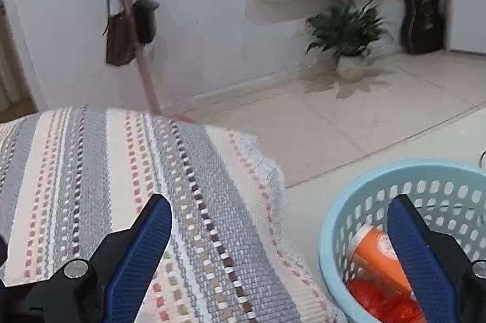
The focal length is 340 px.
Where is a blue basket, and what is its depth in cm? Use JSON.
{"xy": [468, 204], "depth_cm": 40.0}
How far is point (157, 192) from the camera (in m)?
0.29
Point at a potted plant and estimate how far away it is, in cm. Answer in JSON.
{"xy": [345, 30], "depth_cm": 191.3}
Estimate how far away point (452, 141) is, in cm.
85.4
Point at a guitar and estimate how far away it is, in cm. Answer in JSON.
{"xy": [422, 32], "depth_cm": 236.2}
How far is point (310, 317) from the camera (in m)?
0.22
